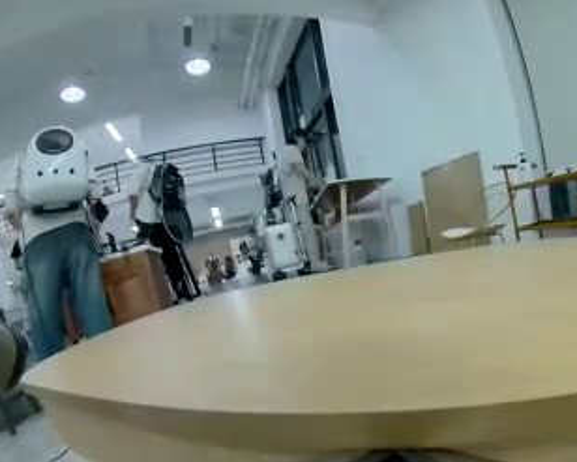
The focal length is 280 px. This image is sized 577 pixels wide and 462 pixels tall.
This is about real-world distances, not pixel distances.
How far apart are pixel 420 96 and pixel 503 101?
85.1cm

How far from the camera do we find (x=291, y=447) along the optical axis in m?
0.089

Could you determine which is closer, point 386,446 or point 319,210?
point 386,446

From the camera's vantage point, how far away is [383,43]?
2.602m

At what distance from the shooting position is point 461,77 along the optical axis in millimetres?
1729

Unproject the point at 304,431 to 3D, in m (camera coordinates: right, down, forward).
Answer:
(0.001, 0.072, 0.088)

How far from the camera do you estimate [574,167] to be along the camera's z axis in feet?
3.686

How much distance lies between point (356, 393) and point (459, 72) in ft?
7.733

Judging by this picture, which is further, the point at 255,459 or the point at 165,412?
the point at 165,412

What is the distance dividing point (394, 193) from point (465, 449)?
2.882 m

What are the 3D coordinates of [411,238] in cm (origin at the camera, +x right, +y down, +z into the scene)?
(111.1, 3.8, 245.6)

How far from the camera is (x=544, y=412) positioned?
4.8 centimetres

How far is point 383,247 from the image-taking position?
271.4cm

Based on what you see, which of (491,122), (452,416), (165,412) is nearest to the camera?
(452,416)

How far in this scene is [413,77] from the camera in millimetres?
2250

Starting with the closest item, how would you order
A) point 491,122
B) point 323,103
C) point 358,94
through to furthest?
point 491,122 → point 358,94 → point 323,103

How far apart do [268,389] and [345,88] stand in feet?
12.817

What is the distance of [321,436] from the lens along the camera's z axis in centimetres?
8.4

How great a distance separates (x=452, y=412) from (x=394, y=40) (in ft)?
10.291

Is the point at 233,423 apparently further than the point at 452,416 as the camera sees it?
Yes

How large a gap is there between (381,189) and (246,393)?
256.1 centimetres

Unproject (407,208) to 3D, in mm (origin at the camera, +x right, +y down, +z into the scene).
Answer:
(1076, -244, 2499)

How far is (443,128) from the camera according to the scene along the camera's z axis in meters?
1.973
